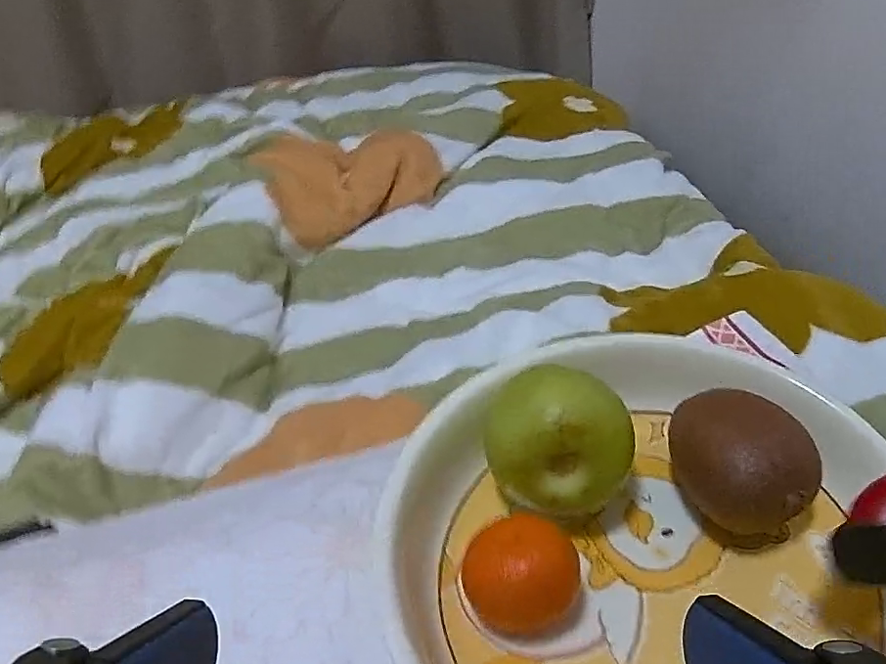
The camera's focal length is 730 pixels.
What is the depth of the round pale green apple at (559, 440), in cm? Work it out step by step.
True size ~ 5.1 cm
Edges: (486, 420), (631, 460)
Size in pixels = sqrt((631 - 486)**2 + (460 - 420)**2) = 150 px
Distance = focal length * true size / size in pixels = 730 * 5.1 / 150 = 24.8 cm
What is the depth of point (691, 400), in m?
0.261
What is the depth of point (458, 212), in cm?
76.0
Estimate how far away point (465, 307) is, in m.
0.648
